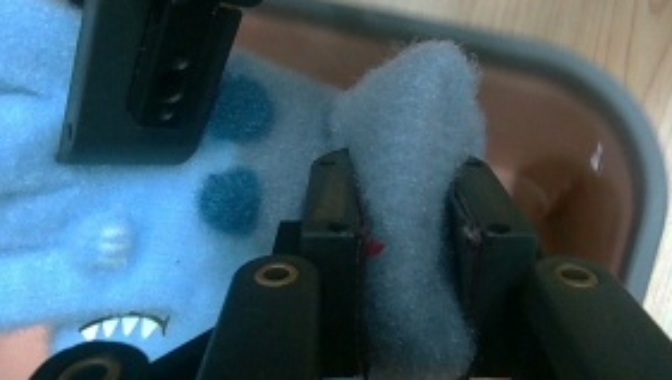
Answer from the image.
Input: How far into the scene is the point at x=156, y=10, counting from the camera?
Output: 3.2 inches.
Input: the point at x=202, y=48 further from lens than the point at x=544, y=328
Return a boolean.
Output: True
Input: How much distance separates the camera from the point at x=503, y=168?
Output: 7.9 inches.
